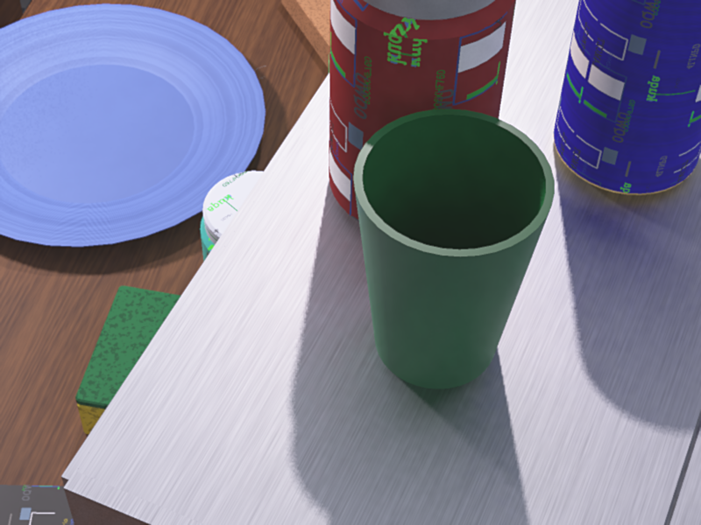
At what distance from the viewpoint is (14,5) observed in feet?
4.840

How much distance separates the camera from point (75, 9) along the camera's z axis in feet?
3.551

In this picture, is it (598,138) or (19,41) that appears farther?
(19,41)

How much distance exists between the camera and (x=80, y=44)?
107.1 cm

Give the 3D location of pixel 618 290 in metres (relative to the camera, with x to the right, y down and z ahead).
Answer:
(0.111, 0.011, 0.553)

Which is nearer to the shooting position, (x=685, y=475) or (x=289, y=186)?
(x=685, y=475)

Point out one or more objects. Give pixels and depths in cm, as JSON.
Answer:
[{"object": "plate", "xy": [117, 122], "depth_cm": 102.3}]

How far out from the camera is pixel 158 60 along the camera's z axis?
1064 millimetres

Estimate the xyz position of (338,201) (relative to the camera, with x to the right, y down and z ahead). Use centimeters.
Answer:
(-0.5, -2.6, 57.2)

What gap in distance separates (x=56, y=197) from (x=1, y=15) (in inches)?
21.64

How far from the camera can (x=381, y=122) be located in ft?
1.687

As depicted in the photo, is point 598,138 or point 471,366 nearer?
point 471,366

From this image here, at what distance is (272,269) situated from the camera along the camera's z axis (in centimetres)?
55.7

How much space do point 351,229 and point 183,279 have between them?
0.381m

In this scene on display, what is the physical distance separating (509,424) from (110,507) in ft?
0.502

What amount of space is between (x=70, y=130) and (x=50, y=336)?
192mm

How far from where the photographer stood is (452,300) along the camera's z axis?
0.464 m

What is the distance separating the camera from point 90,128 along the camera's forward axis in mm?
1019
